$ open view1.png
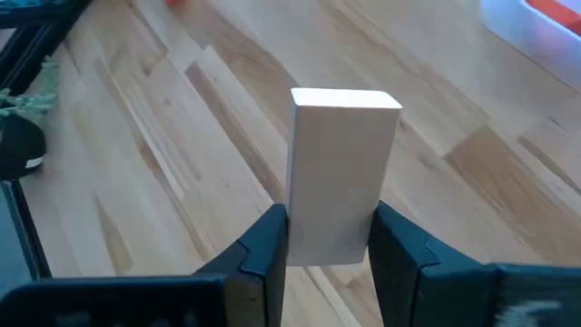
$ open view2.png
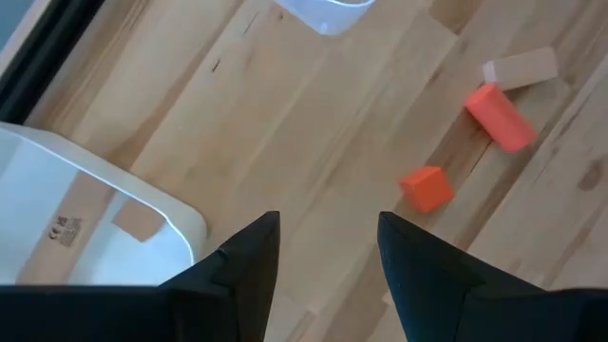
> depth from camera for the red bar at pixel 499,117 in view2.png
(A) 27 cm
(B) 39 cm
(A) 27 cm
